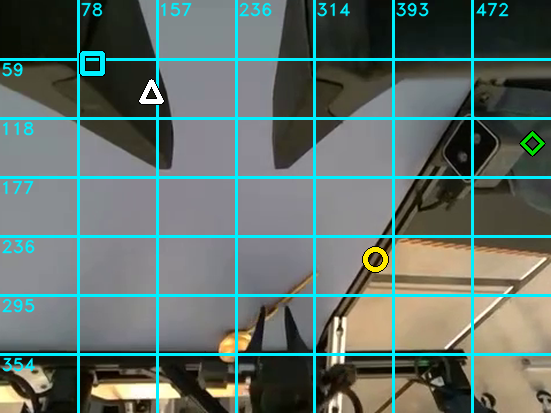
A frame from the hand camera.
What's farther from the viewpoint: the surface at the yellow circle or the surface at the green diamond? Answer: The surface at the yellow circle
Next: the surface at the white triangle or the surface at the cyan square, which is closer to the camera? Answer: The surface at the cyan square
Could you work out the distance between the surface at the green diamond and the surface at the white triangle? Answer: Roughly 13.8 inches
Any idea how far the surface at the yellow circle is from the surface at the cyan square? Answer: Roughly 16.3 inches
